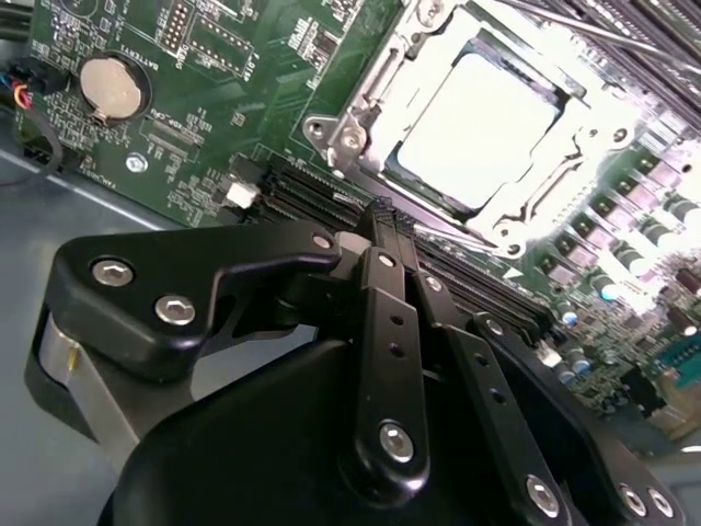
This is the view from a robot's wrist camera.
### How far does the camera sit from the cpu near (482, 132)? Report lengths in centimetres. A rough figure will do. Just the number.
15

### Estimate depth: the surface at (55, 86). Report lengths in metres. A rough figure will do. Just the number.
0.14

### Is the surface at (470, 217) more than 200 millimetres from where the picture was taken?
no

